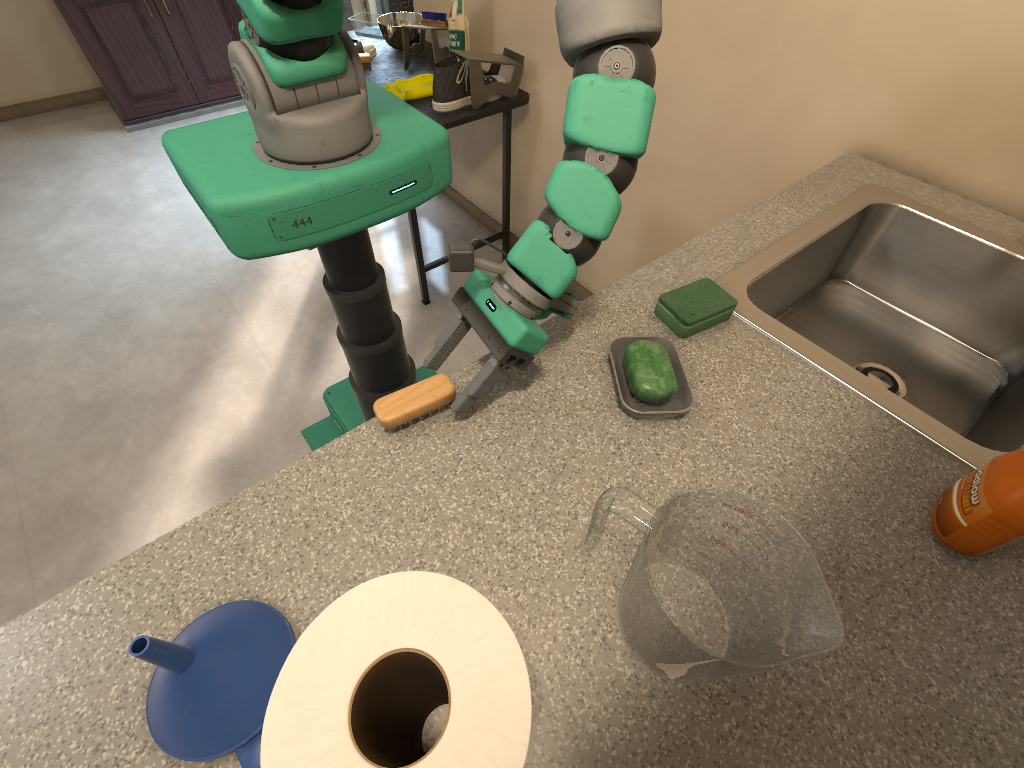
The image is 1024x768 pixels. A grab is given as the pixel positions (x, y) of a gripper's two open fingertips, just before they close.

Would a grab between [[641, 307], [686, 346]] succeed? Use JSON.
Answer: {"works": false, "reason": "slips"}

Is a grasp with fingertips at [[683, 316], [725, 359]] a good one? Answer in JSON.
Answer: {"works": false, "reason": "finger_hits_object"}

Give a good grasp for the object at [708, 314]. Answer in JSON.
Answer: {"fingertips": [[654, 302], [696, 339]]}

